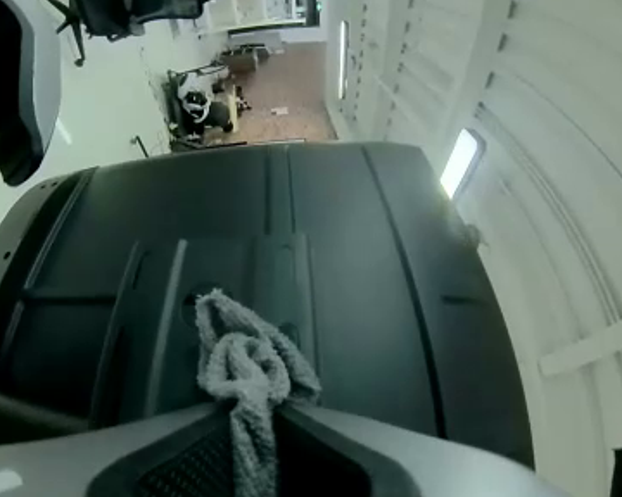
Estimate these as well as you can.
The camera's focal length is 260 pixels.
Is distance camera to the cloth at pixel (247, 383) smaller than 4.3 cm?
no

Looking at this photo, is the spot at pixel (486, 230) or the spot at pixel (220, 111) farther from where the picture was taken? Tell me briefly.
That's the spot at pixel (220, 111).

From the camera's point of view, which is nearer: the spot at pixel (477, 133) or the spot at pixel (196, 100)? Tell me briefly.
the spot at pixel (477, 133)

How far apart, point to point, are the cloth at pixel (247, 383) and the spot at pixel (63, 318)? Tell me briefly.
Straight line: 26.4 cm.

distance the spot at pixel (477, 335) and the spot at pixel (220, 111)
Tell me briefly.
Roughly 410.3 cm in a straight line.

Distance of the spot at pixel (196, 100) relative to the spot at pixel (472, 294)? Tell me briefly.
Around 389.7 cm.

